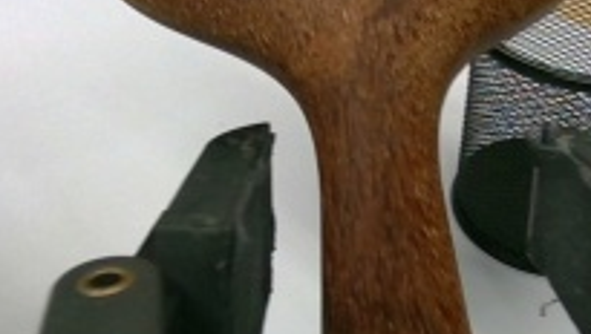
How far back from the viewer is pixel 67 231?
0.291 m

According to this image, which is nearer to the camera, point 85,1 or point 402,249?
point 402,249

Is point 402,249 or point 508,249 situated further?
point 508,249

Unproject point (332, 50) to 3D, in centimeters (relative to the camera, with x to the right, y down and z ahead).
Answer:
(0.5, -1.6, 8.5)

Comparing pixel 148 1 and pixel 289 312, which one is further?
pixel 289 312

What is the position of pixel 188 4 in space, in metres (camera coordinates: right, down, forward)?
(-0.015, -0.023, 0.088)

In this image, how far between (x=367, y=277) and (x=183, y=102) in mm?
291

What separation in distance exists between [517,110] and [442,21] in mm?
136

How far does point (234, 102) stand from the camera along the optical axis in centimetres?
35.5

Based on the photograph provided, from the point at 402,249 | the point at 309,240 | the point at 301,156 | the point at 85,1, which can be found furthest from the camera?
the point at 85,1

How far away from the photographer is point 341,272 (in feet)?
0.270

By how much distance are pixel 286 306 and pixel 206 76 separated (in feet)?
0.571

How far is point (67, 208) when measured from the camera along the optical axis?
0.301 m

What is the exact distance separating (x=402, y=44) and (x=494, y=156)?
0.161m

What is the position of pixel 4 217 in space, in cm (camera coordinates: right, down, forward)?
(-13.2, 2.3, 30.0)

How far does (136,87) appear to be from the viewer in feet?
1.224

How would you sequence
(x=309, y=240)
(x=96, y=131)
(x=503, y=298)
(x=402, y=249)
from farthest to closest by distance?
(x=96, y=131) → (x=309, y=240) → (x=503, y=298) → (x=402, y=249)

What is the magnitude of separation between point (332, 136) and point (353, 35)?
0.046 ft

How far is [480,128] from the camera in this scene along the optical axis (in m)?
0.234

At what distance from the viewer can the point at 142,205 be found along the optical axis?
0.299 m

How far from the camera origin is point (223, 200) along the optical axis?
7.9 cm

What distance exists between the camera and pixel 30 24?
43.9 cm

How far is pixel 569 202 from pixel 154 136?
27.8cm
